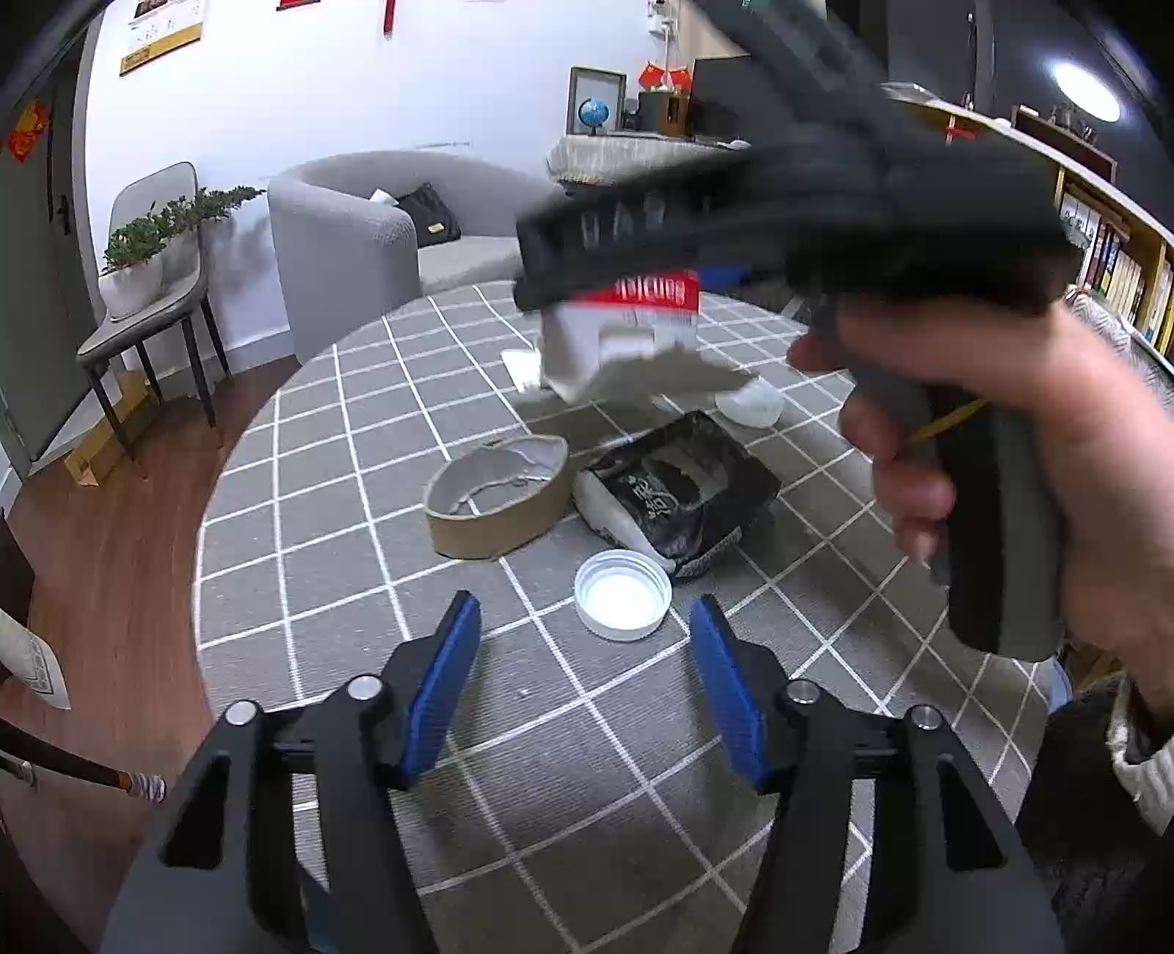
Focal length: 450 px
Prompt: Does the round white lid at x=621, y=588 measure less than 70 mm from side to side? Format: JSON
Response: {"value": true}

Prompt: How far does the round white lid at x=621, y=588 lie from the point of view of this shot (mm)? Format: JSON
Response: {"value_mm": 142}

